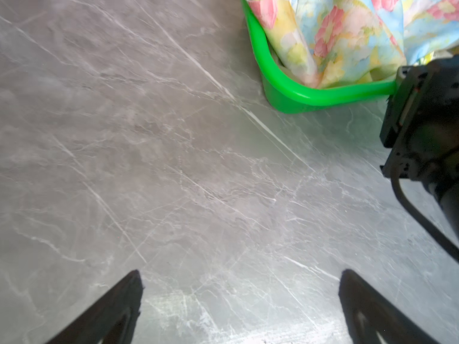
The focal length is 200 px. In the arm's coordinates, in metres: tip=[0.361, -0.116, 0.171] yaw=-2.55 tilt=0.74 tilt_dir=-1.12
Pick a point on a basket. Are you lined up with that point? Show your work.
Basket: at (292, 98)
Where the gripper would land if it went straight down: (223, 248)
Error right in the image ≈ 0.061 m
Error up in the image ≈ 0.140 m
Image right, in the arm's axes = (cos(yaw), sin(yaw)) = (cos(-2.55), sin(-2.55)) = (-0.830, -0.558)
Image up, in the arm's axes = (-sin(yaw), cos(yaw)) = (0.558, -0.830)
Move = error right × image right + error up × image up = 0.061 × (-0.830, -0.558) + 0.140 × (0.558, -0.830) = (0.027, -0.150) m
New position = tip + move = (0.361, -0.116) + (0.027, -0.150) = (0.388, -0.266) m
Length of the move = √(0.027² + (-0.150)²) = 0.152 m
Lined up (within 0.02 m)? 0.152 ≥ 0.02, so no
